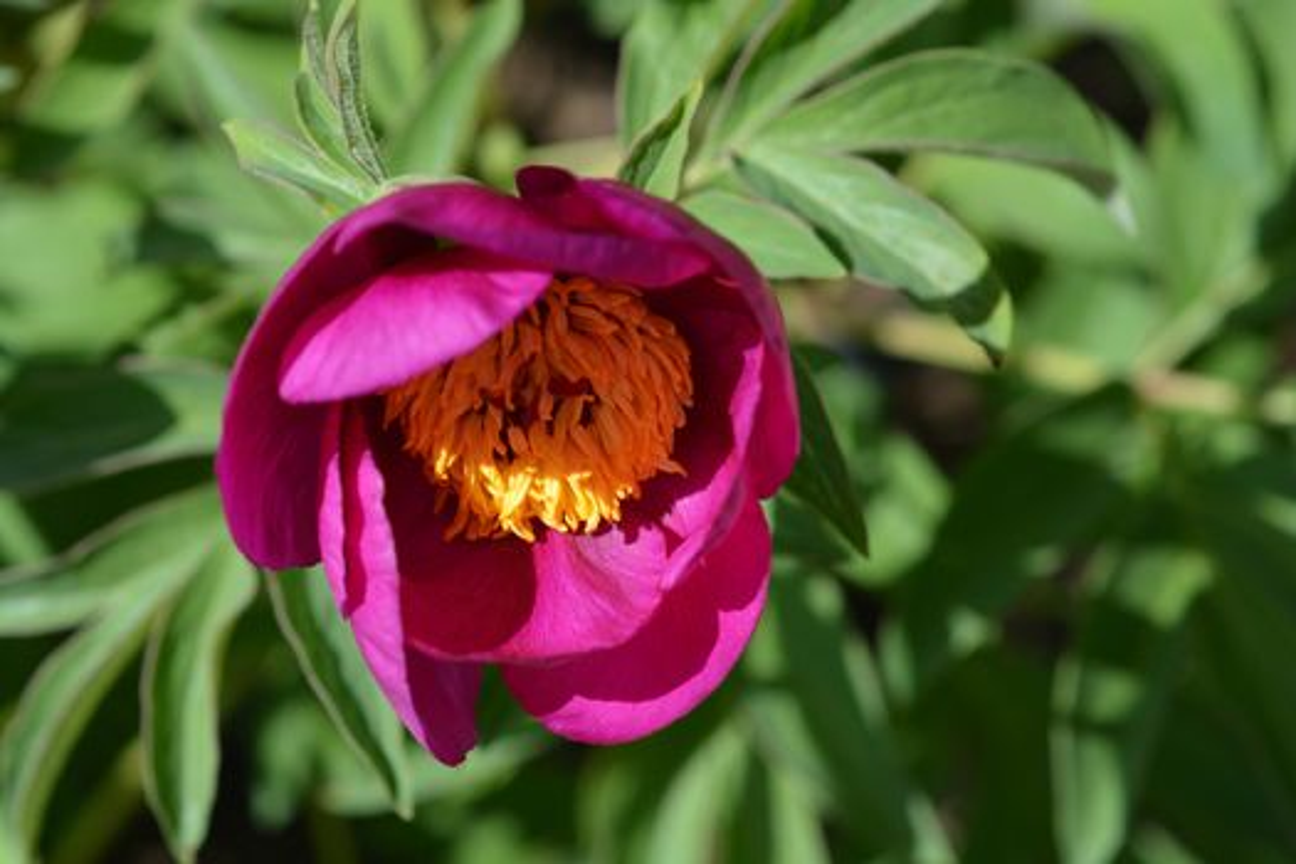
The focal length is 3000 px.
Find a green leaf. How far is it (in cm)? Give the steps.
Location: (954, 114)
Endpoints: (771, 124), (1099, 122)
Size in pixels = sqrt((1099 - 771)^2 + (124 - 122)^2) = 328 px
Real size ≈ 5.2 cm
Distance = focal length * real size / size in pixels = 3000 * 5.2 / 328 = 47.6 cm
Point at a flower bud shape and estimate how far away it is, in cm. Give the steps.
Location: (519, 450)
Endpoints: (312, 248), (736, 657)
Size in pixels = sqrt((736 - 312)^2 + (657 - 248)^2) = 589 px
Real size ≈ 8.6 cm
Distance = focal length * real size / size in pixels = 3000 * 8.6 / 589 = 43.8 cm
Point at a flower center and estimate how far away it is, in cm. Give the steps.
Location: (551, 413)
Endpoints: (430, 480), (682, 341)
Size in pixels = sqrt((682 - 430)^2 + (480 - 341)^2) = 288 px
Real size ≈ 4.3 cm
Distance = focal length * real size / size in pixels = 3000 * 4.3 / 288 = 44.8 cm
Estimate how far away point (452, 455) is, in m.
0.45
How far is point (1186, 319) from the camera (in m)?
0.63
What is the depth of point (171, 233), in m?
0.53
